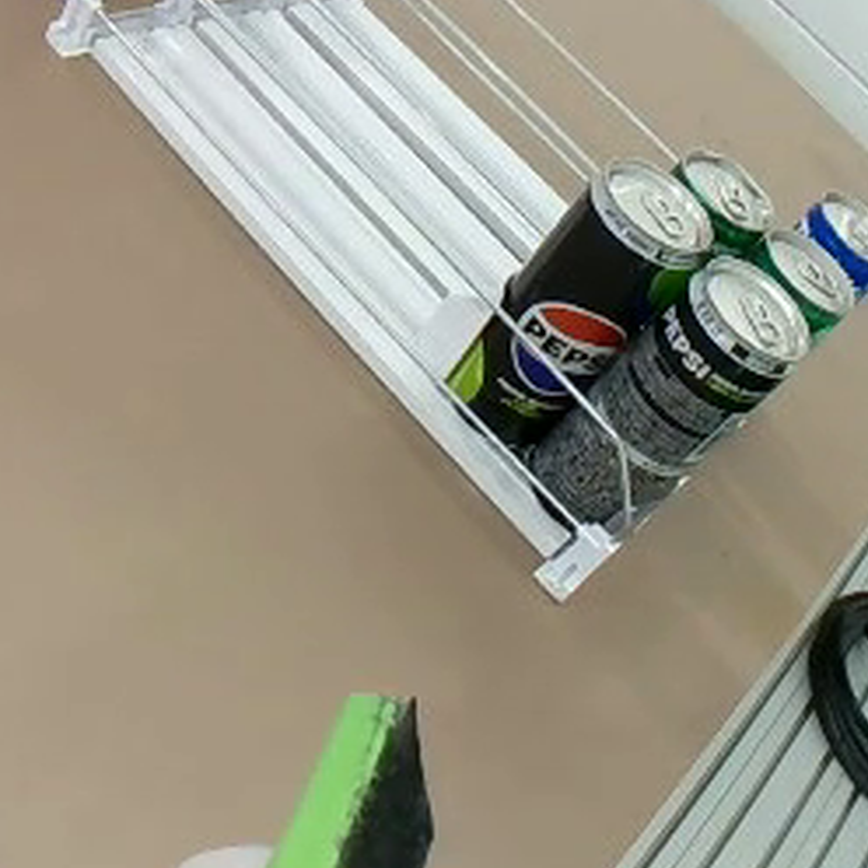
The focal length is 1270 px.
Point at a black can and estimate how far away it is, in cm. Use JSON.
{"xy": [624, 250], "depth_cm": 49.8}
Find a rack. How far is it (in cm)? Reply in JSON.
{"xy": [337, 138], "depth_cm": 67.0}
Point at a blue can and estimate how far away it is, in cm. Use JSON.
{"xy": [841, 225], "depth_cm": 61.8}
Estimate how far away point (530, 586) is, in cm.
54.1
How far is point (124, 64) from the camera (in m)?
0.605
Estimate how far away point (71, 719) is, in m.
0.380
